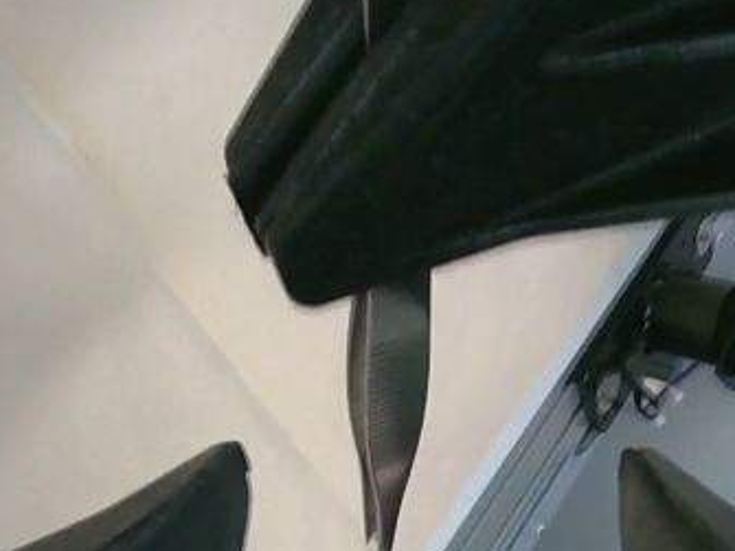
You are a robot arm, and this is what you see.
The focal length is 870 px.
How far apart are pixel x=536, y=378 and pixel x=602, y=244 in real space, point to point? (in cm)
9.8 centimeters or so.
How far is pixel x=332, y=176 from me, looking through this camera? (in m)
Estimated at 0.088 meters.
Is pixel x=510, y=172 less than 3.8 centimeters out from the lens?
No.
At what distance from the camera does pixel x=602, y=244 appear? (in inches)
Roughly 21.4 inches from the viewpoint.
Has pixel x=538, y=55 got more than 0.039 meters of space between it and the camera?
Yes.
